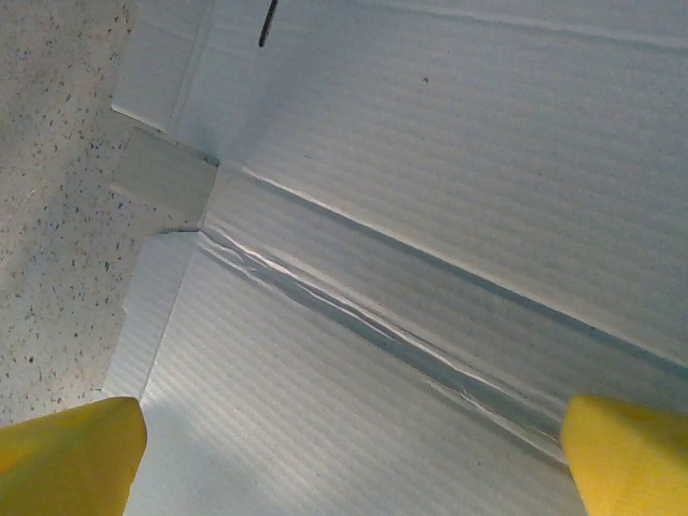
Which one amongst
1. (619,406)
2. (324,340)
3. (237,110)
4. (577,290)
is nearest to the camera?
(619,406)

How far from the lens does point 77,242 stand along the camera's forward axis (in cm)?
20.6

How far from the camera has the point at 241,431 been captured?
0.150 m

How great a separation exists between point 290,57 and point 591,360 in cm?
13.4

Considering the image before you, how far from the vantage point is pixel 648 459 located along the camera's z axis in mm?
68

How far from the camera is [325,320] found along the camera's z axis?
0.136m

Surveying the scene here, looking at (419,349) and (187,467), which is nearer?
(419,349)

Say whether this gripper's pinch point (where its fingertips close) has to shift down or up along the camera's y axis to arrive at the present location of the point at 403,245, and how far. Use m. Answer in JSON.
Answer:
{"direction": "up", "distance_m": 0.040}

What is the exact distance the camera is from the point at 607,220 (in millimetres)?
100

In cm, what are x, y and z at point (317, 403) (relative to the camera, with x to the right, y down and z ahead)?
(-0.9, 4.6, 13.6)

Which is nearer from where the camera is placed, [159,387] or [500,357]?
[500,357]

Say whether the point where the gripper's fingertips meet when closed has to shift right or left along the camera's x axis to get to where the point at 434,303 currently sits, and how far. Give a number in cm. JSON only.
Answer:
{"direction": "right", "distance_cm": 2.4}

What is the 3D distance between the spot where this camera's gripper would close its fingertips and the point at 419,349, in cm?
3.6

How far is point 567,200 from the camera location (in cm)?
10.5

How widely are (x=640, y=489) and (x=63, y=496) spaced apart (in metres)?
0.096

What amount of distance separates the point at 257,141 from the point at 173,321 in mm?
80

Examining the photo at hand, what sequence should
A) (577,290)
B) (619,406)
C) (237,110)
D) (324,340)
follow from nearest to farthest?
(619,406) < (577,290) < (324,340) < (237,110)

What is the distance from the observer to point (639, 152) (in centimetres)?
9.8

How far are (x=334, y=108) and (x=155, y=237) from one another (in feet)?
0.315

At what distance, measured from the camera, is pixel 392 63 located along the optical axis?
130 mm

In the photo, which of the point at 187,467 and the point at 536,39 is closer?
the point at 536,39

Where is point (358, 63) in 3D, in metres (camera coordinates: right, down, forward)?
(0.004, -0.064, 0.136)

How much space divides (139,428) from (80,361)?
0.135 meters

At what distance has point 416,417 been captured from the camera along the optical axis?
0.120 m

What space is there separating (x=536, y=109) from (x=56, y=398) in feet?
0.798

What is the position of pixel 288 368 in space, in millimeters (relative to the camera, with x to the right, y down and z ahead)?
(-19, 36, 142)

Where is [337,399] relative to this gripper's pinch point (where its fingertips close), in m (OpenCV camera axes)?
(-0.004, 0.009, 0.040)
